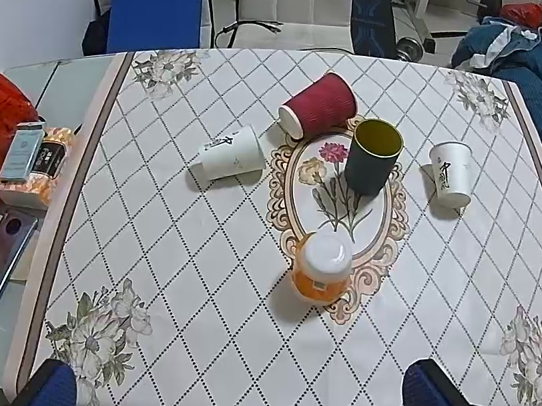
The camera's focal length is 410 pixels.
For the white paper cup at 451,159 versus the white lid at 328,249, the deeper object is the white paper cup.
The range from the camera to the dark green cup at 376,144 is 563 millimeters.
In reality, the white lid at 328,249 is 64 millimeters wide.
From the viewpoint of this photo, the dark red ribbed cup at 325,105 is 621 millimeters away.
Width-wise, the dark red ribbed cup at 325,105 comes in at 77 millimeters.
